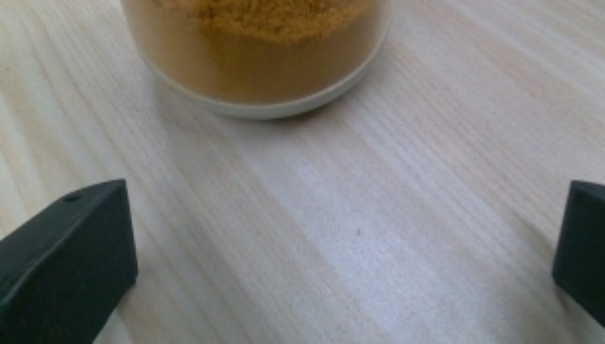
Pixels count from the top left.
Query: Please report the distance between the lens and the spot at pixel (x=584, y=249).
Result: Roughly 0.092 meters.
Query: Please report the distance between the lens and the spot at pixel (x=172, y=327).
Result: Roughly 0.130 meters.
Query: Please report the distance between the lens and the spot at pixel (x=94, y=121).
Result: Roughly 0.166 meters.
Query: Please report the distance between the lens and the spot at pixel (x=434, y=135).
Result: Roughly 0.163 meters.
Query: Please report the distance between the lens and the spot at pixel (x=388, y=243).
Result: Roughly 0.143 meters.
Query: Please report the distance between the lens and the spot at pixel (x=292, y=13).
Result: Roughly 0.125 meters.
